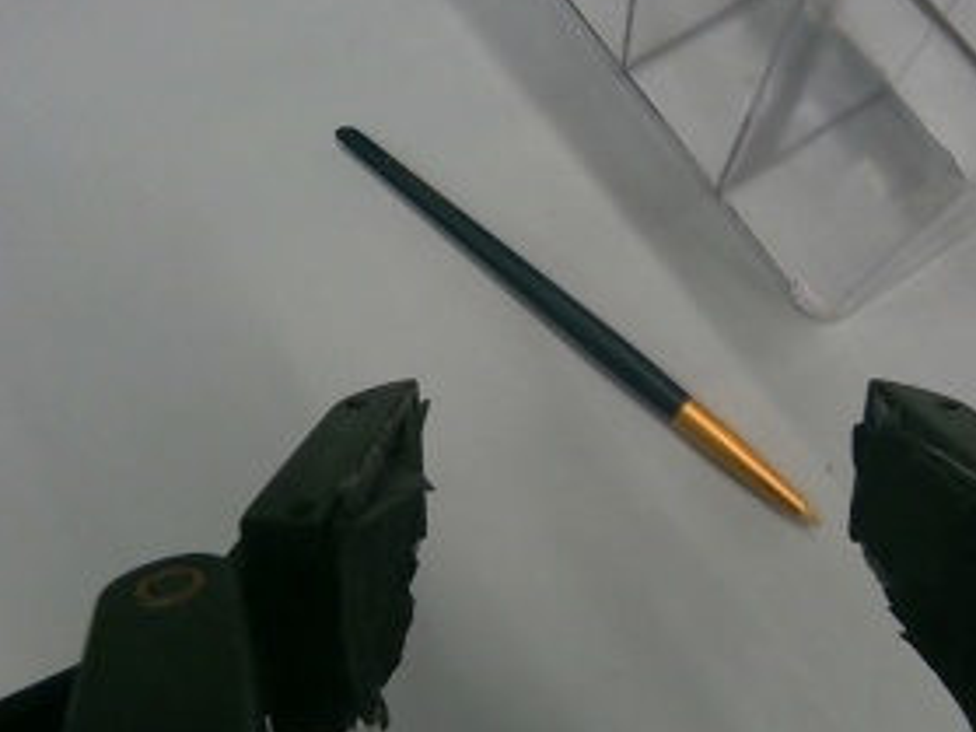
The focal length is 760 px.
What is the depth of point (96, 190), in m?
0.189
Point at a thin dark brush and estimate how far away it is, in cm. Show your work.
Location: (529, 295)
Edge pixels: (340, 127), (814, 521)
Span in pixels = √((814 - 340)² + (521 - 127)²) = 616 px
True span ≈ 15.0 cm
Distance = focal length · true span / span in pixels = 760 · 15.0 / 616 = 18.5 cm
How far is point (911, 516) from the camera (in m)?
0.086
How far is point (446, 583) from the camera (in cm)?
17.1
